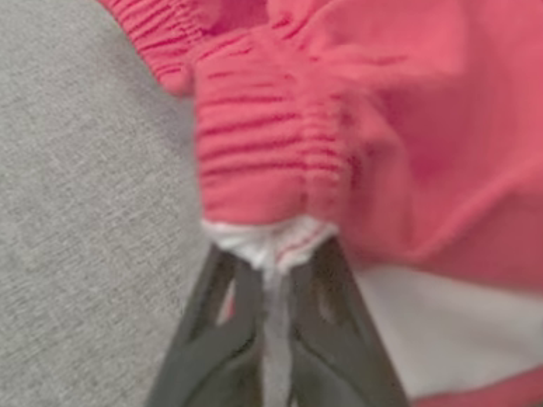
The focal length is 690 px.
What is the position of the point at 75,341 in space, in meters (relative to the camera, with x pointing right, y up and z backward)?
(-0.043, -0.031, -0.153)

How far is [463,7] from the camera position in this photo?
13.2 cm

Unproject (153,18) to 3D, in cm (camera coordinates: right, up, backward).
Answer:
(-3.1, 4.9, -18.1)

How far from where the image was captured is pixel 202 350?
0.08 meters

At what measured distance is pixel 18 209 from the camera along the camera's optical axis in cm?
18.1

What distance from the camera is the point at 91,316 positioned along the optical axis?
15.7 cm

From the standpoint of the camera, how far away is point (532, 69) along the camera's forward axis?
0.13m

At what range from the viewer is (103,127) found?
0.20 metres

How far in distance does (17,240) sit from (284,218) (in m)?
0.11

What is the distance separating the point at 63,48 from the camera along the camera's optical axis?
0.23m

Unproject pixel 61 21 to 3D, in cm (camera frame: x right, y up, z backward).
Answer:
(-7.7, 6.6, -24.8)

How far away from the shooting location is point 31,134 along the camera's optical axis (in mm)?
202

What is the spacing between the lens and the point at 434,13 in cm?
12.9
